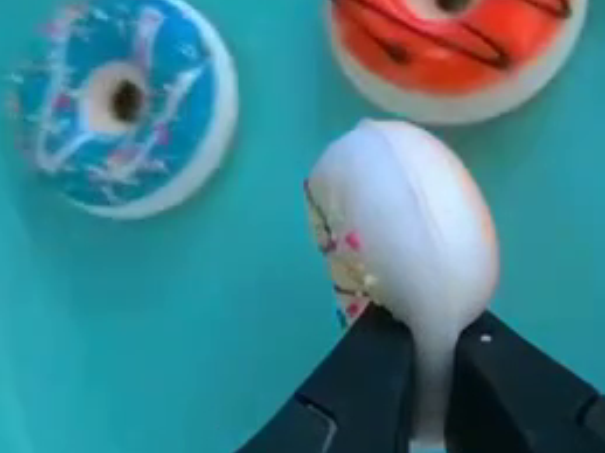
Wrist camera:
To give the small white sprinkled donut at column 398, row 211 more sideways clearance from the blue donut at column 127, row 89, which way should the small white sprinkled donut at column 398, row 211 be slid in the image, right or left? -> right
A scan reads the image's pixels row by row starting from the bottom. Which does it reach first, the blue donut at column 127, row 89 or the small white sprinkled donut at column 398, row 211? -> the small white sprinkled donut
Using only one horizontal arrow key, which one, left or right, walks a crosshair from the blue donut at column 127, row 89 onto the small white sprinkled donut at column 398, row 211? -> right
